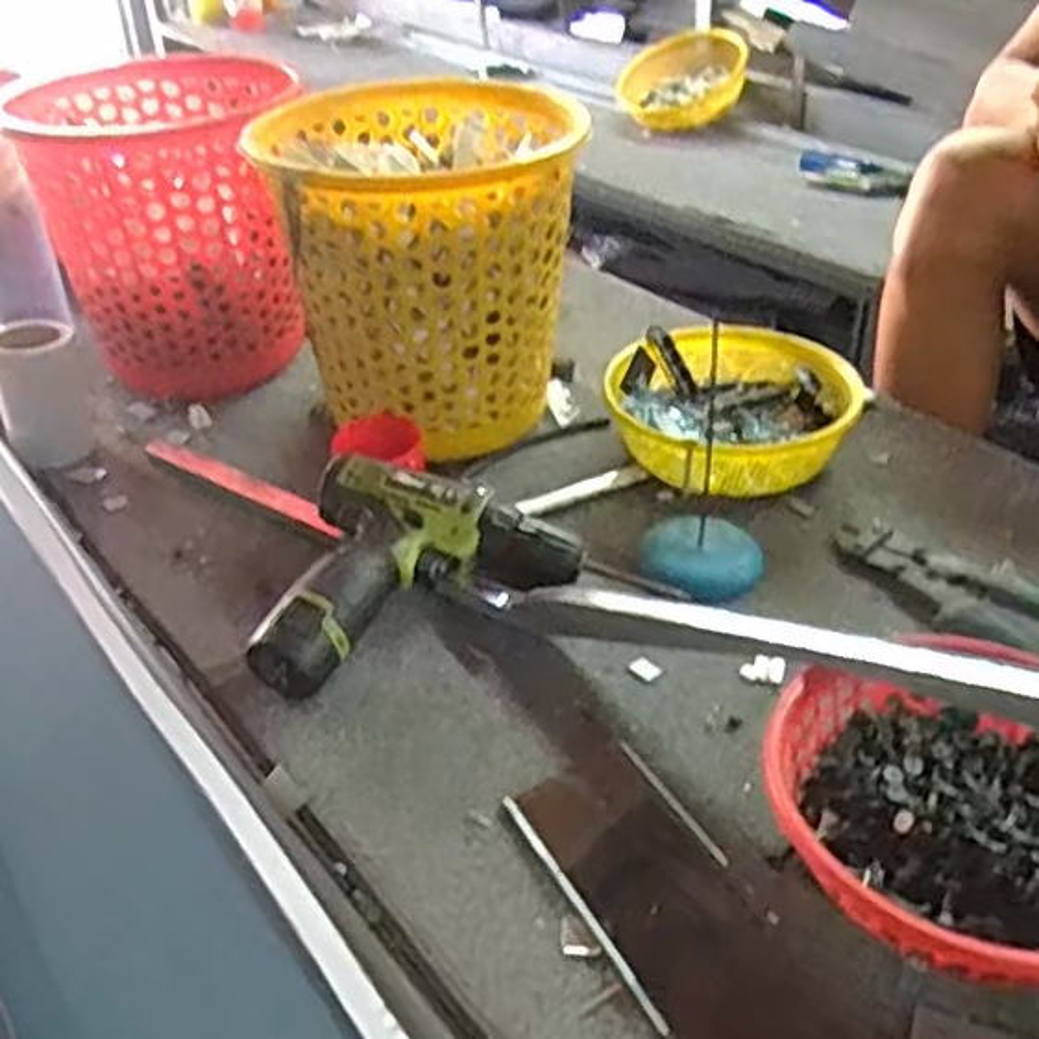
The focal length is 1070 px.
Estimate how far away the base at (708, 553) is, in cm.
72.8
